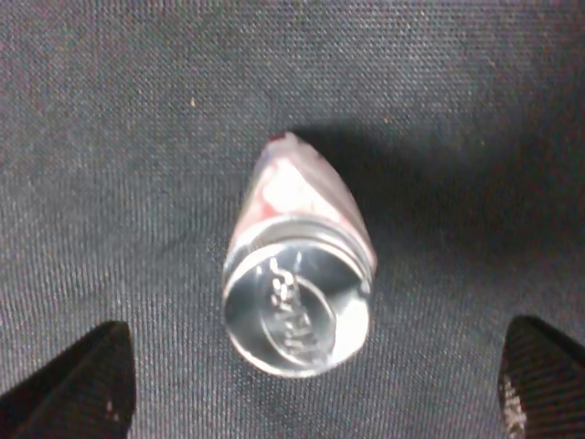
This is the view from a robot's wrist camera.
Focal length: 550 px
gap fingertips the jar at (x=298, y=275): 0.9 in
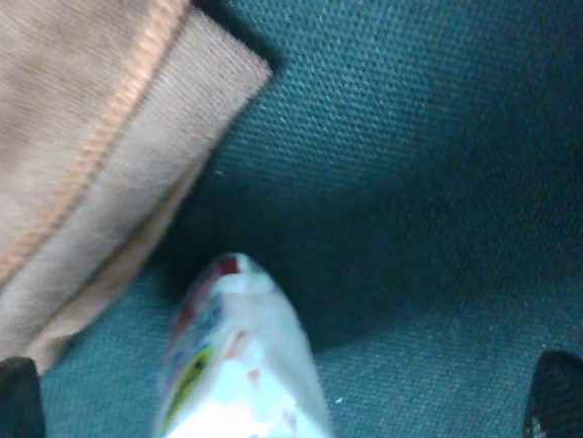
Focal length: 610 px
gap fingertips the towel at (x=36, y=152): 2.8 in
